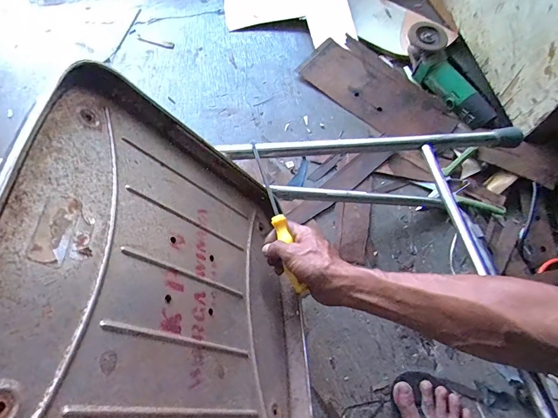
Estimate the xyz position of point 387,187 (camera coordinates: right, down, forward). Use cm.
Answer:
(22.2, -4.4, 71.8)

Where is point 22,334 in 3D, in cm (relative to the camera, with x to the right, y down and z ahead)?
(-17.2, 8.4, 23.6)

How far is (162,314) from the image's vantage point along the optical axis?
1.096ft

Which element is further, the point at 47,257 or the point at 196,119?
the point at 196,119

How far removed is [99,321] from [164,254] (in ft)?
0.32

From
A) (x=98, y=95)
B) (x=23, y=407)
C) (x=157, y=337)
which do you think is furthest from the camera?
(x=98, y=95)

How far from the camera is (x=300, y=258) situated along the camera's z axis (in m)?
0.43

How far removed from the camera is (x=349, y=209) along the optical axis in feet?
2.28

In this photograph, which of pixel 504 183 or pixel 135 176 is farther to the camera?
pixel 504 183

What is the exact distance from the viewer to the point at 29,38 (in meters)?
0.87

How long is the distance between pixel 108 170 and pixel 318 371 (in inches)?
18.02

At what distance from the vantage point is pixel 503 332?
0.32 meters

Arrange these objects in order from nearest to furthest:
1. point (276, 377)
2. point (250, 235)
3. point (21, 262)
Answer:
1. point (21, 262)
2. point (276, 377)
3. point (250, 235)

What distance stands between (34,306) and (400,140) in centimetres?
49.4

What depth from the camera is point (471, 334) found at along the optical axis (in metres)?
0.34

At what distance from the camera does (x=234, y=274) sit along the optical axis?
0.45 metres

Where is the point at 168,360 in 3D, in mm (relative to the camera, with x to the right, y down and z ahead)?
(-100, 137, 320)

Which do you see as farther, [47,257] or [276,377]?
[276,377]

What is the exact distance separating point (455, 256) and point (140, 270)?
57.7cm

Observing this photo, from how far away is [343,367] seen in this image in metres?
0.60

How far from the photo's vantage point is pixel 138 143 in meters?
0.40

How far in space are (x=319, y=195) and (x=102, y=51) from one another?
652 millimetres

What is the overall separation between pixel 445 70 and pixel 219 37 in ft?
1.75
